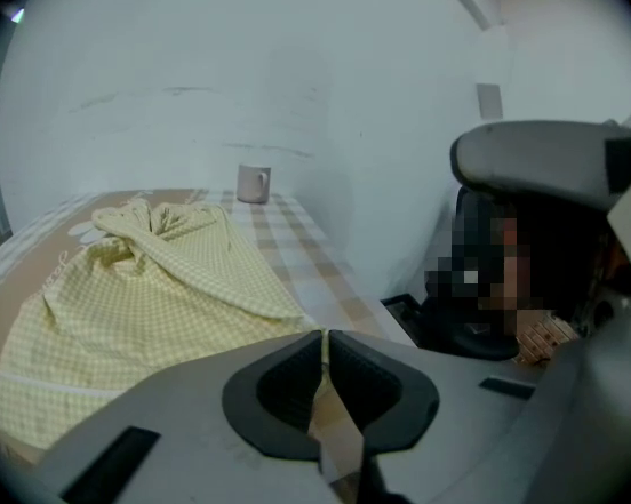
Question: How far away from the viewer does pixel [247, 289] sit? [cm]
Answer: 17.2 centimeters

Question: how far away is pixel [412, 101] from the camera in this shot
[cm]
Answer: 50.4 centimeters

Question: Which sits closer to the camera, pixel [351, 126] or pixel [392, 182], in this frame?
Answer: Pixel [351, 126]

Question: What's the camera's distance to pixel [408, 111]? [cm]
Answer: 52.6 centimeters

